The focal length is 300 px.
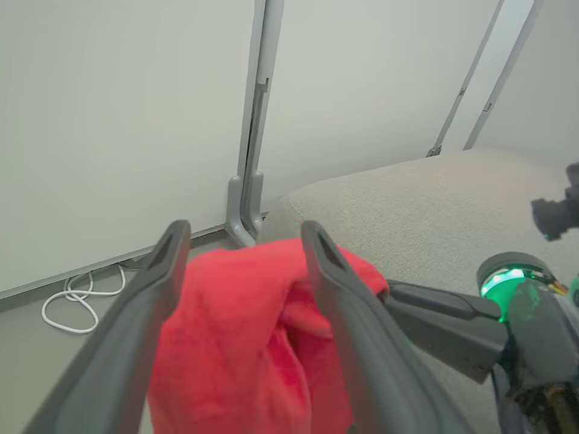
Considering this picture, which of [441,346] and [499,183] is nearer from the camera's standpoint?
[441,346]

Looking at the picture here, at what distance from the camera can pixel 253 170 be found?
845 millimetres

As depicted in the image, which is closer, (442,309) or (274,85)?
(442,309)

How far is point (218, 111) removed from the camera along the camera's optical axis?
2.212ft

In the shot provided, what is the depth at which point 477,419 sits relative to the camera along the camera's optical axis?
0.336 metres

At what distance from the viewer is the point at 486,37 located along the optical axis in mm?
1246

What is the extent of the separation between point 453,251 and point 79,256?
75.3cm

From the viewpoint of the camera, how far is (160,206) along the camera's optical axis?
0.710 meters

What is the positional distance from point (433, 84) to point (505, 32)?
0.357 metres

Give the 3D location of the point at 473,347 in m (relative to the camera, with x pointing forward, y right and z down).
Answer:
(0.131, 0.076, 0.054)

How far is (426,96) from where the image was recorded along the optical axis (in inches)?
47.87

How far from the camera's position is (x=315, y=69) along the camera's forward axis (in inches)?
31.02

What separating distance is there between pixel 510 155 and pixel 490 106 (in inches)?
18.57

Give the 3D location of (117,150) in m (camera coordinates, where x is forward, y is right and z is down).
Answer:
(0.568, -0.356, -0.139)

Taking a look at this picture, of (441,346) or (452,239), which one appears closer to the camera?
(441,346)

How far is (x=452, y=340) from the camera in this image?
0.452 ft

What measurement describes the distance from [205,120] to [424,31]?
804 millimetres

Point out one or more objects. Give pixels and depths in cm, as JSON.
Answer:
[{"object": "fabric", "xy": [231, 331], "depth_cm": 11.1}]
